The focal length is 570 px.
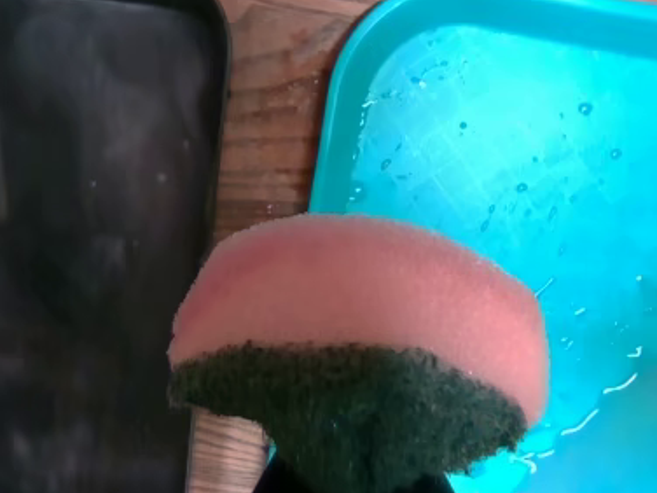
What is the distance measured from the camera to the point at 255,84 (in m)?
0.215

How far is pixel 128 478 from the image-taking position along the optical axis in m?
0.250

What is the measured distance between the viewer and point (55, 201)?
224 millimetres

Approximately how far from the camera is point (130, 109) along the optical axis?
215 millimetres

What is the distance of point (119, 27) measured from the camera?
0.208m

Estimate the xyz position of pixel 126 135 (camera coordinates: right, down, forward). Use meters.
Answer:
(-0.076, -0.042, 0.217)

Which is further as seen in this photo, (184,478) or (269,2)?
(184,478)

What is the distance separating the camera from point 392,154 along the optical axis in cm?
21.7

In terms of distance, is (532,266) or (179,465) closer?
(532,266)

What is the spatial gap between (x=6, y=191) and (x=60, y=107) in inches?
1.57

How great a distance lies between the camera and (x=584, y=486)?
247 millimetres

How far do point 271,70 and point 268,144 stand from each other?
28 mm

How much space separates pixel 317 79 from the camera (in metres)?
0.214

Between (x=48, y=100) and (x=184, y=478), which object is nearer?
(x=48, y=100)

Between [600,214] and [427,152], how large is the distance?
0.074 meters

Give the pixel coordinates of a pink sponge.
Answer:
[359, 324]

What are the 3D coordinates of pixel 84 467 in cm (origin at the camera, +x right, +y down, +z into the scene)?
(-10.4, 9.4, 24.9)

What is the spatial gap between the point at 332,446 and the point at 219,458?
0.684 feet
